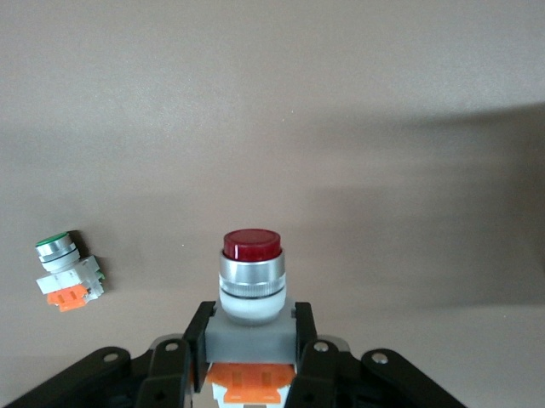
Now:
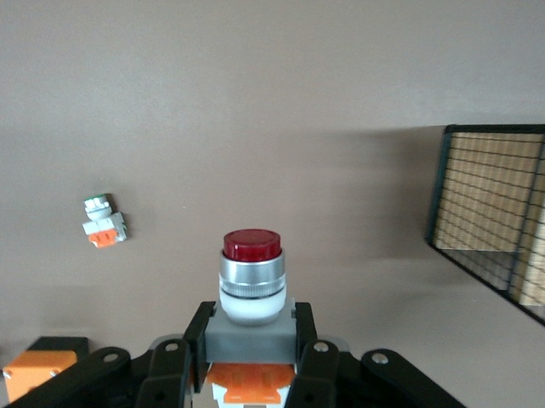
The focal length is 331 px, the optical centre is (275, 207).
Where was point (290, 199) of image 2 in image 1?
[338, 224]
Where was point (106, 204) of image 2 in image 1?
[72, 246]
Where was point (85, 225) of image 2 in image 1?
[41, 282]
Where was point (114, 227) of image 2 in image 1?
[82, 282]
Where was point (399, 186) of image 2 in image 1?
[504, 195]
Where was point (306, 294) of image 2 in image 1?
hidden
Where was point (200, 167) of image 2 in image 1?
[201, 185]
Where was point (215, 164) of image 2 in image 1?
[222, 179]
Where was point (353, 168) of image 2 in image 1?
[433, 173]
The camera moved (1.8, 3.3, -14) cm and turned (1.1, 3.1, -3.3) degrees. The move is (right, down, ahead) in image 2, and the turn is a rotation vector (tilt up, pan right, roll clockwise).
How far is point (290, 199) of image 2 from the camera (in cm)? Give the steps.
Same point in image 1: (338, 224)
Lens distortion: small
Corrected for the turn = (338, 224) rotated by (-1.1, -3.1, 3.3) degrees = (318, 233)
Parallax in y = 233 - 199 = 34 px
Pixels from centre = 233 - 207 = 26 px
Depth = (focal length * move down - pixels from centre * move ahead) / parallax = (331 * 3.3 - 26 * (-14)) / 34 = (1092.3 - (-364)) / 34 = 1456.3 / 34 = 42.8 cm
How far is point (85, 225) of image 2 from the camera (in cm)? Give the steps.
Same point in image 1: (41, 282)
Lens distortion: small
Corrected for the turn = (41, 282) rotated by (-1.1, -3.1, 3.3) degrees = (8, 277)
Parallax in x = 8 - 85 = -77 px
Pixels from centre = 8 - 275 = -267 px
Depth = (focal length * move right - pixels from centre * move ahead) / parallax = (331 * 1.8 - (-267) * (-14)) / (-77) = (595.8 - 3738) / (-77) = -3142.2 / (-77) = 40.8 cm
